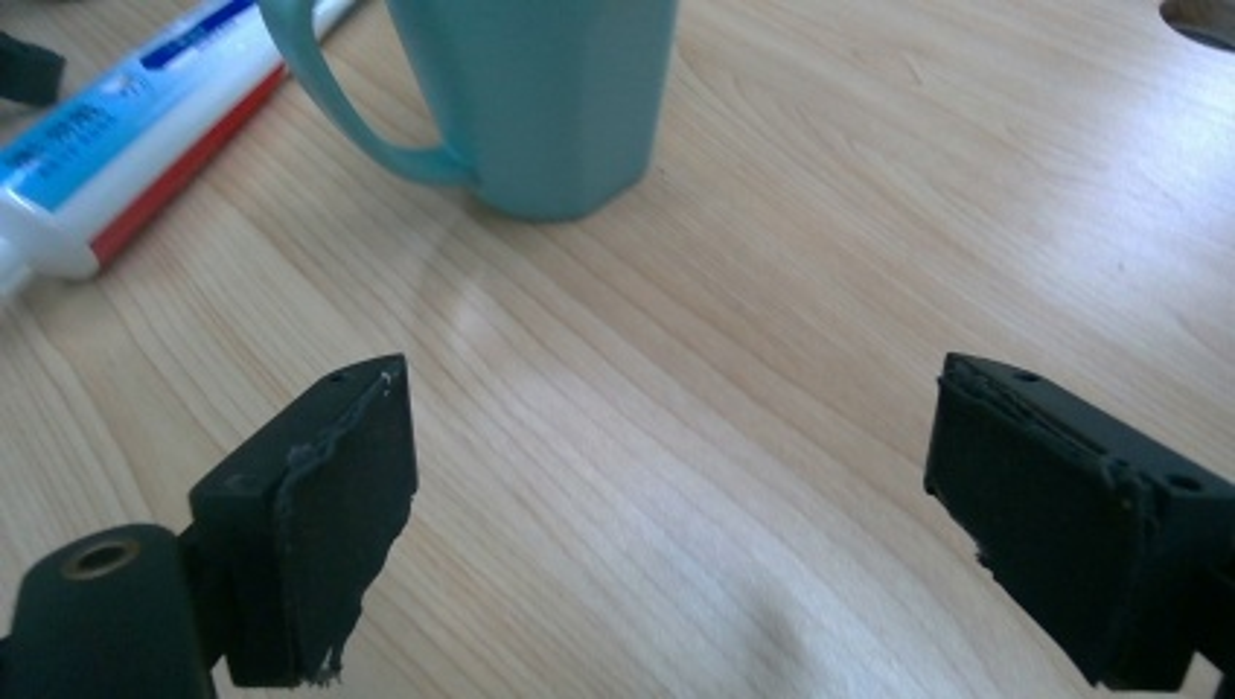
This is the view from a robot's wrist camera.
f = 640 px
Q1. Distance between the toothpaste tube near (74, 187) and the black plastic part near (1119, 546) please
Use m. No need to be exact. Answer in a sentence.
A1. Measured point to point, the toothpaste tube near (74, 187) and the black plastic part near (1119, 546) are 0.25 metres apart.

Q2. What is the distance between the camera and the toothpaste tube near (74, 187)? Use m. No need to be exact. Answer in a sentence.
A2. The toothpaste tube near (74, 187) sits 0.18 metres from the camera.

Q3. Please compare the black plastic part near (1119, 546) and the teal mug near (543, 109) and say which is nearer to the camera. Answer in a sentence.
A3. Comparing the black plastic part near (1119, 546) with the teal mug near (543, 109), the nearer to the camera is the black plastic part.

